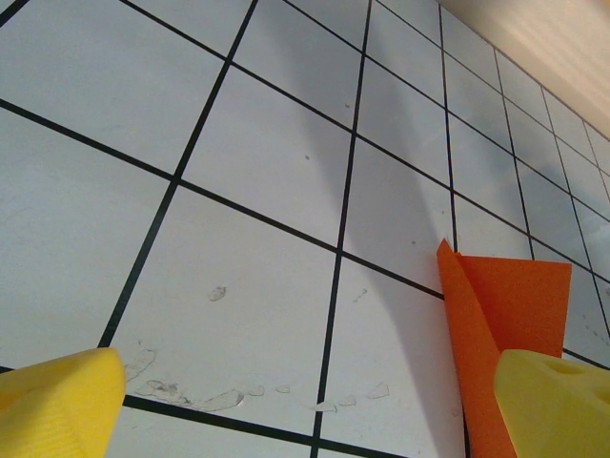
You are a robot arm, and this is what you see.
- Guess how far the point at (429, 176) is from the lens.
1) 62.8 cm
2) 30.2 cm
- 2) 30.2 cm
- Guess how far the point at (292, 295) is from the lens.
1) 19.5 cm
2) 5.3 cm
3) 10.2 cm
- 1) 19.5 cm
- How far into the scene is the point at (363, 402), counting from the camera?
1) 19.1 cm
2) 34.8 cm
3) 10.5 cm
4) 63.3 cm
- 1) 19.1 cm
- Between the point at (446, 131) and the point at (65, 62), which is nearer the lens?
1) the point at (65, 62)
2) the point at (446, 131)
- 1) the point at (65, 62)
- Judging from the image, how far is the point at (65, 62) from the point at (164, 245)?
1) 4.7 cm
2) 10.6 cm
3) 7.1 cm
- 2) 10.6 cm
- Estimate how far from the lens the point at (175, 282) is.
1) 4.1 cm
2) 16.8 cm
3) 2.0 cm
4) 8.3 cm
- 2) 16.8 cm
